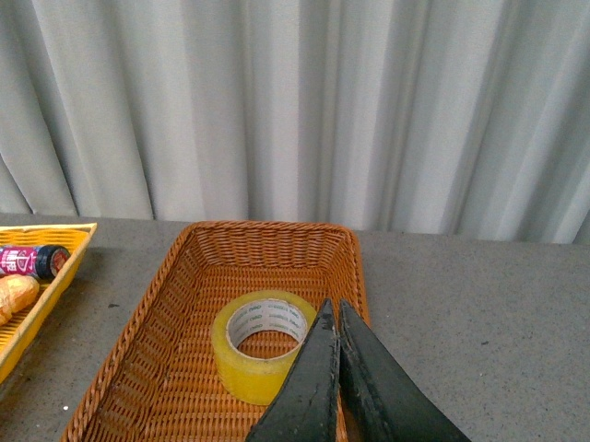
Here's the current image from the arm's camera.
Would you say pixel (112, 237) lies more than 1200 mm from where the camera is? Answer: nope
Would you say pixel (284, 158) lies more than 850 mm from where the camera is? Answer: nope
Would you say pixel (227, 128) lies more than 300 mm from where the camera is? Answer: yep
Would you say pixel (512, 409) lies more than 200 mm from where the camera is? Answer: yep
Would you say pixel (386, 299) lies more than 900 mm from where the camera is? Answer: nope
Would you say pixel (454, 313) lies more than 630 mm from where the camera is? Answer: nope
